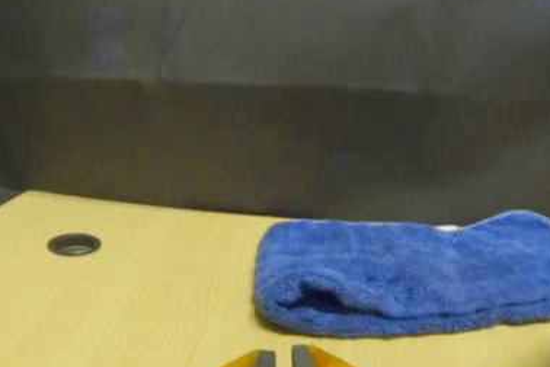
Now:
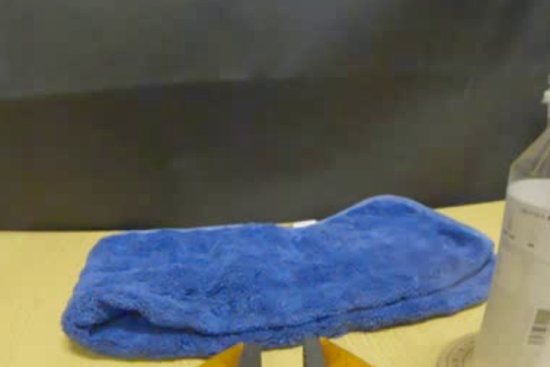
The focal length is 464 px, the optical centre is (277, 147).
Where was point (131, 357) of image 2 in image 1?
[321, 334]
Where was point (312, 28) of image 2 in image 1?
[476, 51]
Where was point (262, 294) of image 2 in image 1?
[435, 286]
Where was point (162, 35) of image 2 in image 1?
[345, 42]
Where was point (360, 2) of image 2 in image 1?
[518, 31]
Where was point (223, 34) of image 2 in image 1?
[399, 47]
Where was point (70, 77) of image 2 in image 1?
[254, 71]
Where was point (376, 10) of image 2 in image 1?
[531, 41]
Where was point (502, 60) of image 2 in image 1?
out of view
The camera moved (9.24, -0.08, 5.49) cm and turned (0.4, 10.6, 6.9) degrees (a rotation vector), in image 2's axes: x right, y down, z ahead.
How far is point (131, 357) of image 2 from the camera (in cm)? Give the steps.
Same point in image 1: (321, 334)
Lens distortion: too large to triangulate
Estimated depth ≈ 28.6 cm
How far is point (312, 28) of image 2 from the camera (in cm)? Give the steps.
Same point in image 1: (476, 51)
Lens distortion: too large to triangulate
Estimated depth ≈ 53.7 cm
